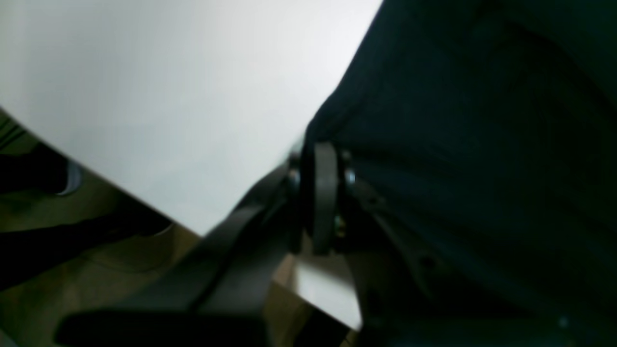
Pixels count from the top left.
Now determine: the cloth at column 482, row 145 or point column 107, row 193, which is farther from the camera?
Point column 107, row 193

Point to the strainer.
Not in the image

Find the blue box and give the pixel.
No blue box in view

